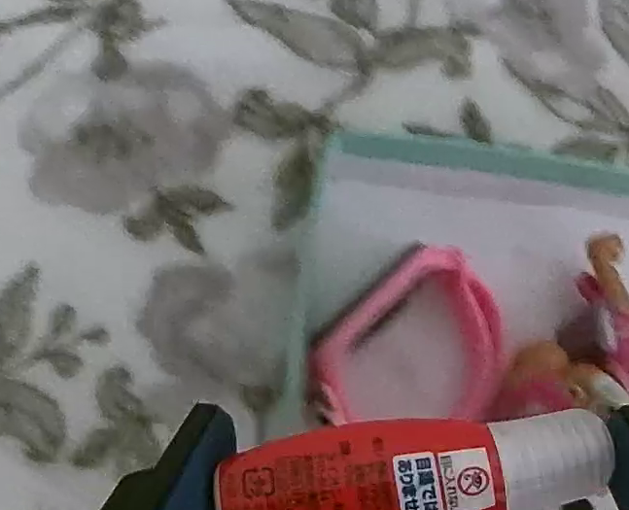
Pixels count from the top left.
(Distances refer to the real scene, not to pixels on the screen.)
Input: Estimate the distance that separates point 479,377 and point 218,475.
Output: 95 mm
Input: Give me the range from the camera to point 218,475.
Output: 98 mm
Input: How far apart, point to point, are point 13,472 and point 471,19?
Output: 234 mm
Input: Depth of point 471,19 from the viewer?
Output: 220 mm
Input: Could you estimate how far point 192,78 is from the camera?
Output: 205 mm
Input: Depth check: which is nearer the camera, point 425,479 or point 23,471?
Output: point 425,479
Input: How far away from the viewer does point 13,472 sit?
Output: 166 mm
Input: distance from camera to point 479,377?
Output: 168 mm
